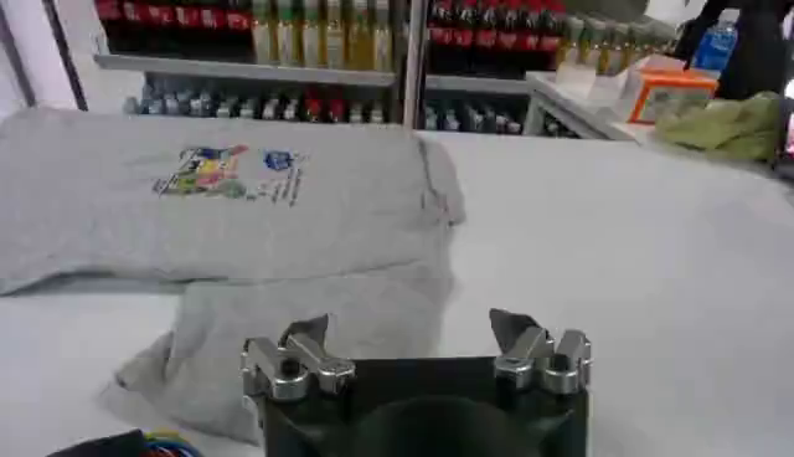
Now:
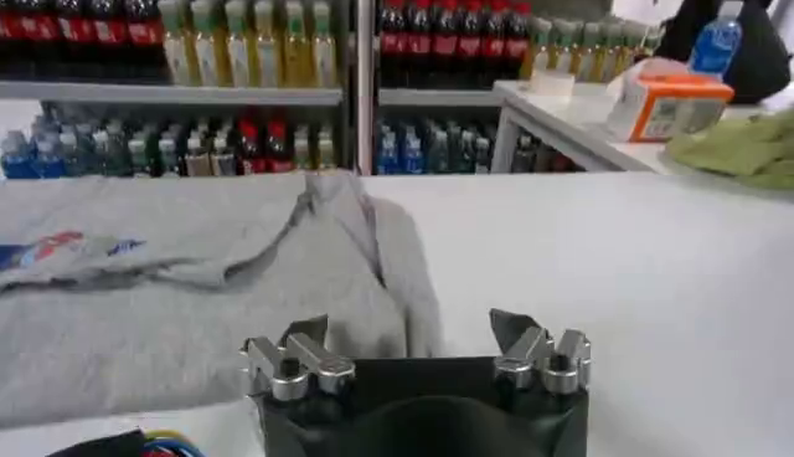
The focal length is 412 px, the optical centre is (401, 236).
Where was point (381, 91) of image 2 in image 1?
[428, 77]
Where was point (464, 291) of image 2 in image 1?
[479, 192]
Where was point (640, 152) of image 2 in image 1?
[636, 131]
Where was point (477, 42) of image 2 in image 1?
[514, 37]
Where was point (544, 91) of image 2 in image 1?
[568, 81]
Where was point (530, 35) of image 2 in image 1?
[563, 32]
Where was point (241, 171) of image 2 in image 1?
hidden
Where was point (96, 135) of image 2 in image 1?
[192, 103]
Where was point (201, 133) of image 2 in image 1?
[274, 105]
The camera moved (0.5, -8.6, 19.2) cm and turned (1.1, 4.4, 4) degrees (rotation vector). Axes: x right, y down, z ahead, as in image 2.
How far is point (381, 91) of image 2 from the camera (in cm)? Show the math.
In image 1: (428, 77)
Lens distortion: small
With the camera's turn undone = (428, 77) rotated by (-1.1, -4.4, -4) degrees = (385, 86)
Disparity in y = 86 - 91 = -5 px, too small to triangulate
Depth ≈ 111.4 cm
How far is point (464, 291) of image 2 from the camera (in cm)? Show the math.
In image 1: (479, 192)
Lens distortion: small
With the camera's turn undone = (479, 192) rotated by (-1.1, -4.4, -4) degrees = (444, 196)
Disparity in y = 196 - 291 = -95 px
Pixels from centre = 196 - 236 = -40 px
Depth = (focal length · move down - pixels from centre · move ahead) / disparity = (412 · (-8.6) - (-40) · 19.2) / (-95) = (-3543.2 - (-768)) / (-95) = -2775.2 / (-95) = 29.2 cm
